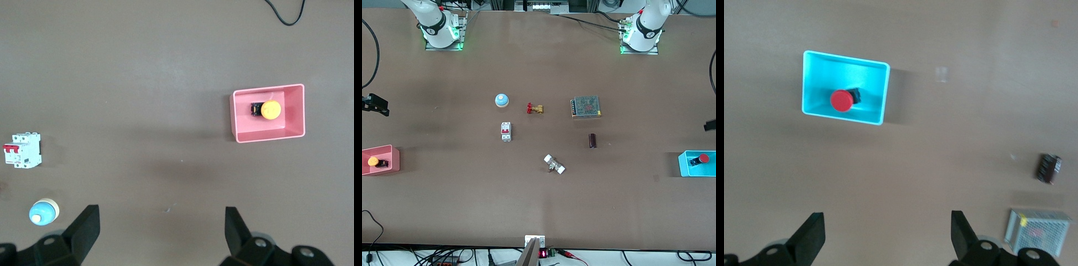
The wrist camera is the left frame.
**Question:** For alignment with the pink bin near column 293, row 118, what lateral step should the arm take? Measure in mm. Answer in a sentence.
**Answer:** The horizontal offset in the image from the tool tip to the pink bin near column 293, row 118 is 272 mm right.

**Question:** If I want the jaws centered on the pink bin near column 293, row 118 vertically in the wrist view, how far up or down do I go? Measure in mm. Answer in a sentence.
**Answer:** According to the wrist camera, the pink bin near column 293, row 118 sits relative to the claw's center line at 57 mm up.

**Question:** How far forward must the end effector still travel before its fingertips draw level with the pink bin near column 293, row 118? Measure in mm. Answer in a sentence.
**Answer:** Along where the gripper points, the separation between its tips and the pink bin near column 293, row 118 is 318 mm.

